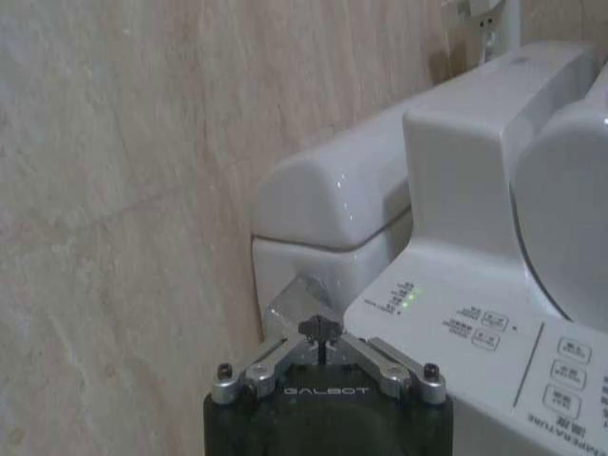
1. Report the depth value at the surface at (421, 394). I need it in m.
0.112 m.
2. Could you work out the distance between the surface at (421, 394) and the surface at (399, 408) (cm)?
1.0 cm.
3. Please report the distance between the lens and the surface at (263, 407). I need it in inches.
4.3 in.
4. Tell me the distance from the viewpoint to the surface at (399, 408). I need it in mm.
107 mm.
